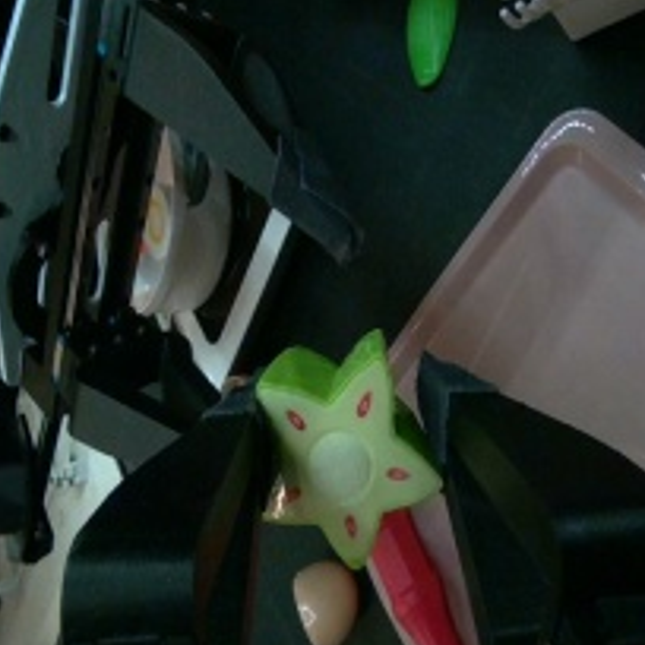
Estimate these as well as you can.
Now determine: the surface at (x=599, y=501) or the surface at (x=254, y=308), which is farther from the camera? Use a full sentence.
Of the pair the surface at (x=599, y=501) and the surface at (x=254, y=308), the one farther out is the surface at (x=254, y=308).
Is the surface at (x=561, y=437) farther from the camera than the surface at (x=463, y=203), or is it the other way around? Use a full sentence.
In this photo, of the surface at (x=561, y=437) and the surface at (x=463, y=203), the more distant one is the surface at (x=463, y=203).
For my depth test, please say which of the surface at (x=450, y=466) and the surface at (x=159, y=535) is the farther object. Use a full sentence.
Between the surface at (x=450, y=466) and the surface at (x=159, y=535), the one lying at greater depth is the surface at (x=450, y=466).
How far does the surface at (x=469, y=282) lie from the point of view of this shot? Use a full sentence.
In this image, the depth of the surface at (x=469, y=282) is roughly 0.274 m.
